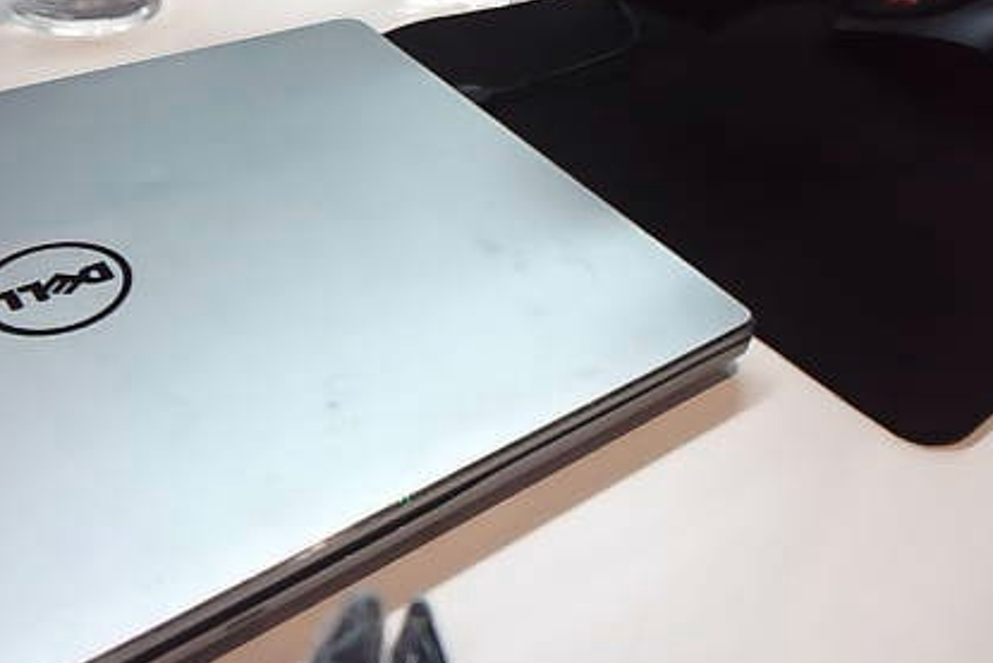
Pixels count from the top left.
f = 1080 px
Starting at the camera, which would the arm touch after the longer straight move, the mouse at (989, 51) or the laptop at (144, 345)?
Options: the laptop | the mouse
the mouse
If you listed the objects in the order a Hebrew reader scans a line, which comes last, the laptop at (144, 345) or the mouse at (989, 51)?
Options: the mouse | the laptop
the laptop
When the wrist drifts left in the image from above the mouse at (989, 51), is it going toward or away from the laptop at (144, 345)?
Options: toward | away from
toward
